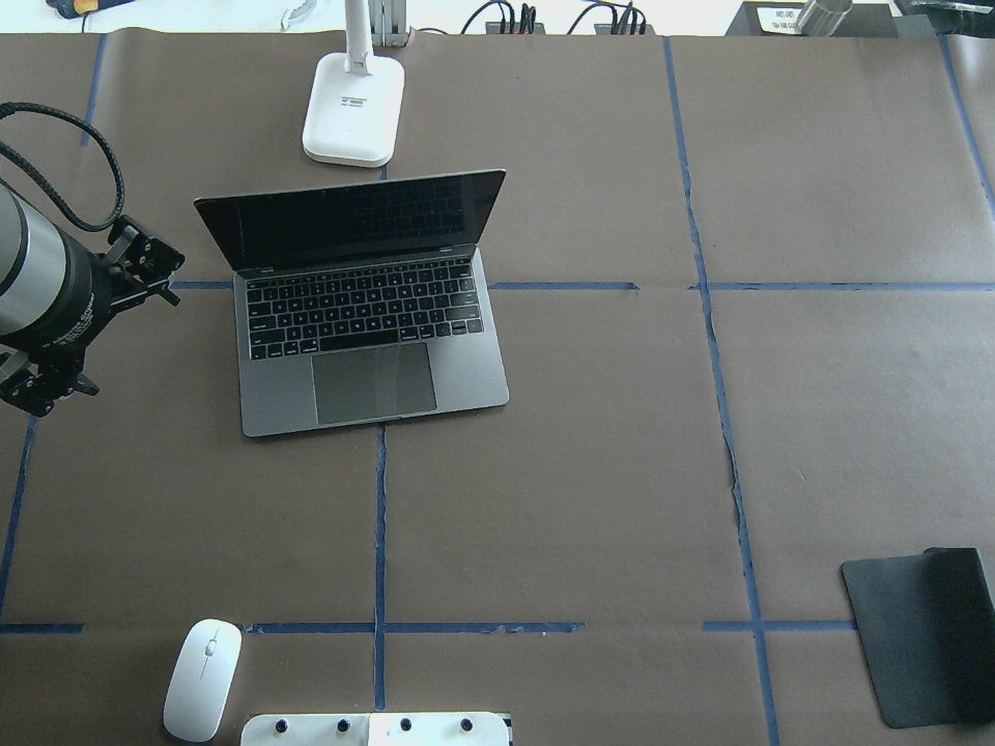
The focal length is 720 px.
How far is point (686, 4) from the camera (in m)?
1.203
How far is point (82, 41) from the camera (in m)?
1.027
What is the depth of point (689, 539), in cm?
79.1
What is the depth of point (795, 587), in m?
0.774
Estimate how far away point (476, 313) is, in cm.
87.5
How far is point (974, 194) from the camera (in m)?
0.950
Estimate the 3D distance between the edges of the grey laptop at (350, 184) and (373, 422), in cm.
30.6
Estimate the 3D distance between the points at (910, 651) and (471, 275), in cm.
62.1
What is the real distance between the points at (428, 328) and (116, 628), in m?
0.470
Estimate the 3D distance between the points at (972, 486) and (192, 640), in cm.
87.3
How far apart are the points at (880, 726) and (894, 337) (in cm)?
44.2
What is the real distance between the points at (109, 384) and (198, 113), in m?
0.396
